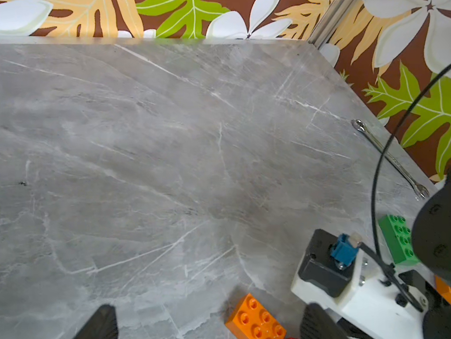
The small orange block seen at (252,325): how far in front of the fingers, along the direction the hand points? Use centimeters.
about 11.5 cm
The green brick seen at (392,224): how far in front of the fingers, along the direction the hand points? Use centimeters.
about 27.5 cm
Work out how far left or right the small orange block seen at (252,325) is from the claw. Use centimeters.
4.1 cm to the right
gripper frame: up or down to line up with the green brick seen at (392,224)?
down
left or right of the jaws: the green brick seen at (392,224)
right
